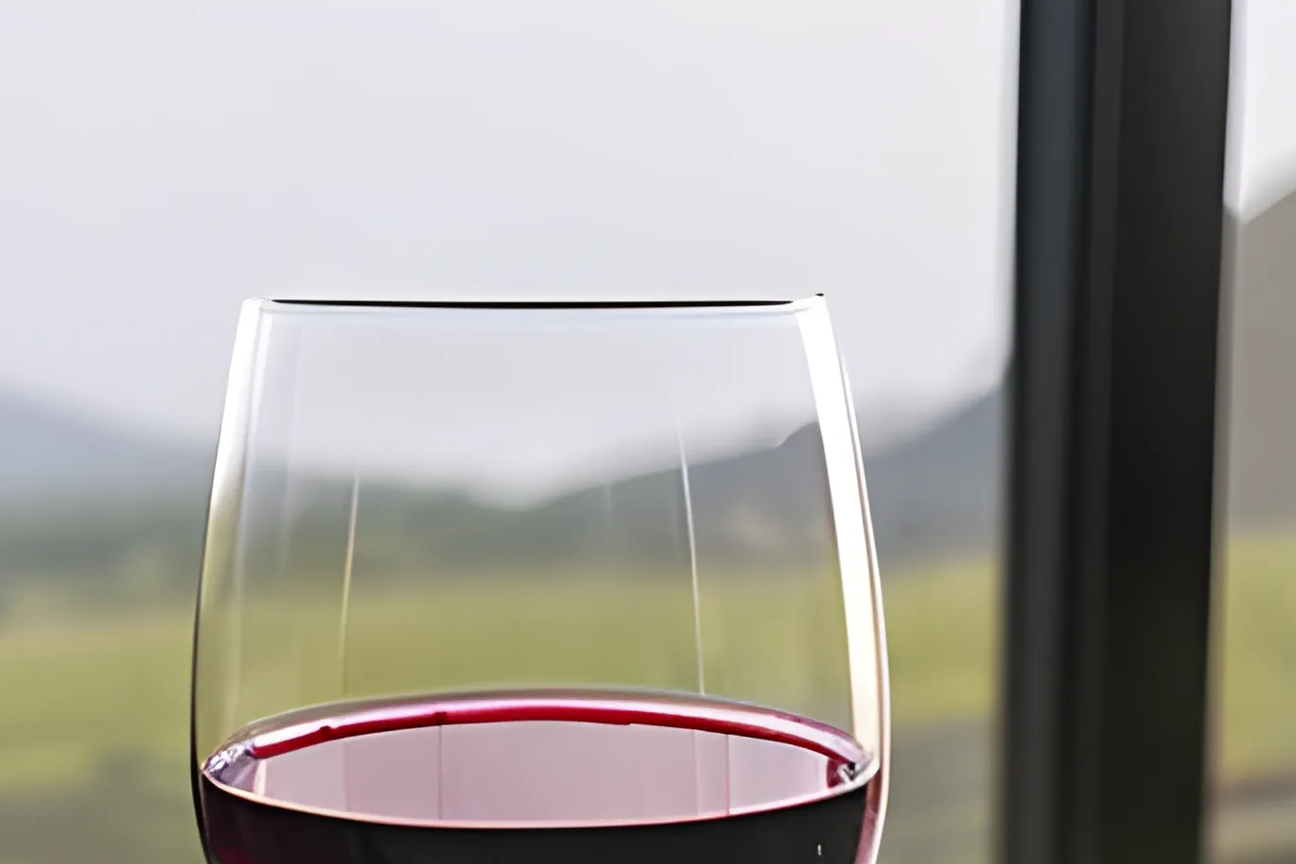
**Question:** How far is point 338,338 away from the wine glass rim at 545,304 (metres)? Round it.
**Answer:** 0.03 metres

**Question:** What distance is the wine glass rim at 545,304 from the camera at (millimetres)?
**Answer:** 520 millimetres

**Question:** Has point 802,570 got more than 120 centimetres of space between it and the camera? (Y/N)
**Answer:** N

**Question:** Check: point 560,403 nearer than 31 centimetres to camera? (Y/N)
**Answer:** N

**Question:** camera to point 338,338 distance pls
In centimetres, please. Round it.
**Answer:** 52 centimetres

